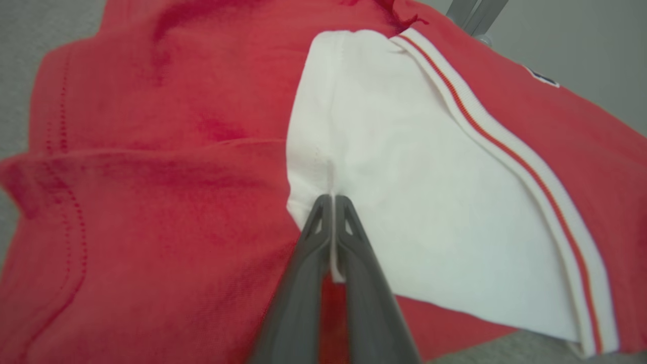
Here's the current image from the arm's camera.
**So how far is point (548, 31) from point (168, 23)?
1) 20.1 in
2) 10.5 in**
1

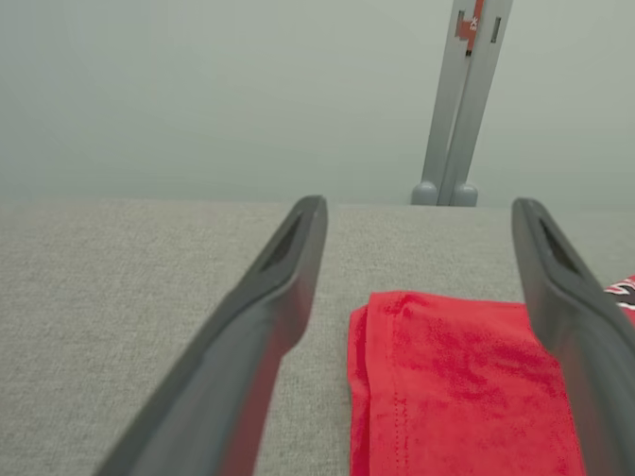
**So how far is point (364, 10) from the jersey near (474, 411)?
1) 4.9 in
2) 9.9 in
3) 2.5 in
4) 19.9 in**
4

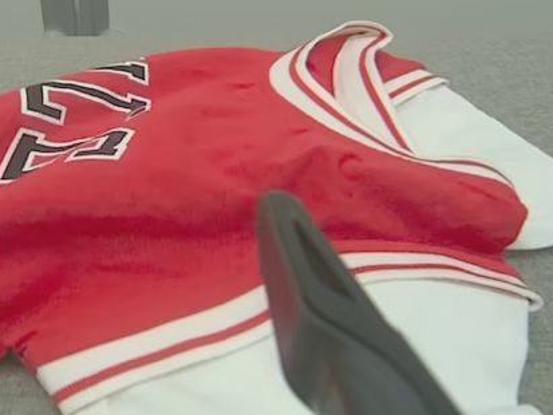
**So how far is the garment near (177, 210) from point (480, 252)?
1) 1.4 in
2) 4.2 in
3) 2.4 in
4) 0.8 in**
2

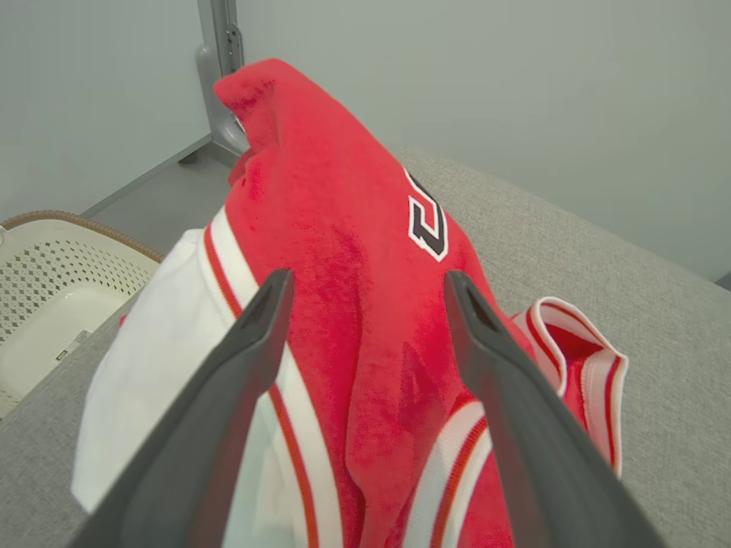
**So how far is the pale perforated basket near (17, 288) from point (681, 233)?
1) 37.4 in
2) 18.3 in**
1

